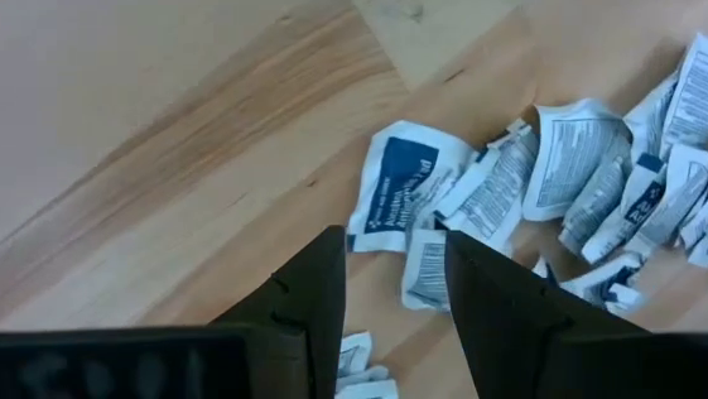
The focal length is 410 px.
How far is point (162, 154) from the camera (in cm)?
12.0
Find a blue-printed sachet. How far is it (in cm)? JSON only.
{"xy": [395, 191], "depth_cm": 14.5}
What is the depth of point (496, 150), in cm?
14.9
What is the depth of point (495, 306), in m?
0.07
